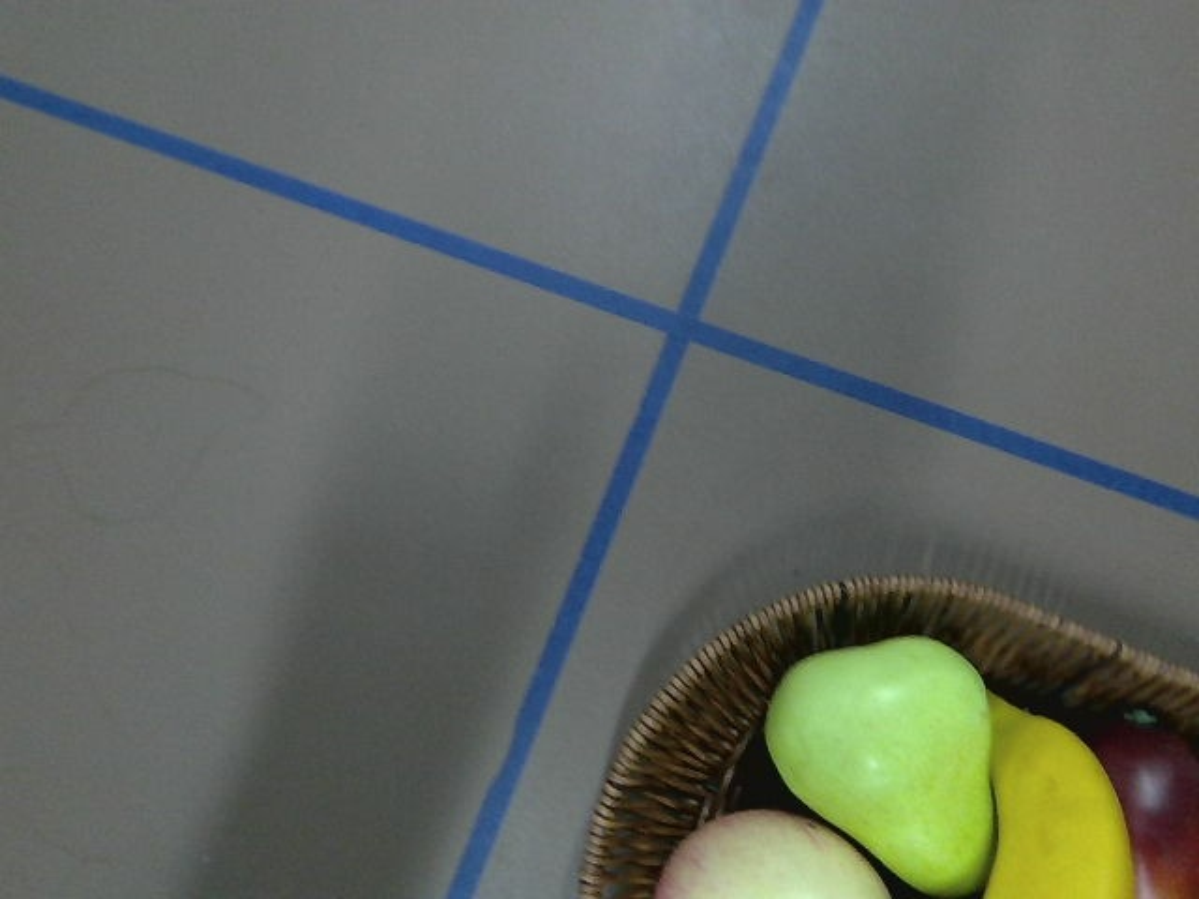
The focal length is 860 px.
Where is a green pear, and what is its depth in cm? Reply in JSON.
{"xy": [875, 725], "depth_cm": 25.2}
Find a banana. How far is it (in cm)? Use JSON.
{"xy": [1063, 847], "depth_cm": 23.7}
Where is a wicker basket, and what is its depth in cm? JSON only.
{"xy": [688, 766], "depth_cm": 28.2}
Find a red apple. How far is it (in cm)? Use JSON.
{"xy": [1151, 766], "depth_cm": 25.3}
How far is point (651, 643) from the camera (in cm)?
32.5
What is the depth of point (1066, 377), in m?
0.33
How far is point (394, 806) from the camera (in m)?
0.32
